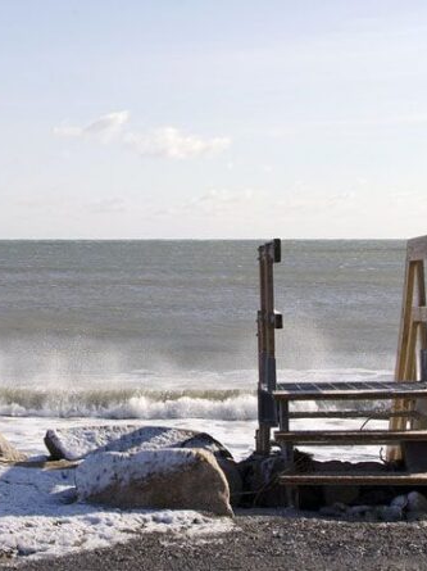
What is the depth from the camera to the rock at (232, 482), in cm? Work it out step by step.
Opposite edges: (218, 453), (236, 506)
Real span across the view ≈ 43.7 cm
Span in pixels = √((236 - 218)² + (506 - 453)²) = 56 px
Focal length ≈ 1170 px
Distance = focal length · real span / span in pixels = 1170 · 43.7 / 56 = 913.0 cm
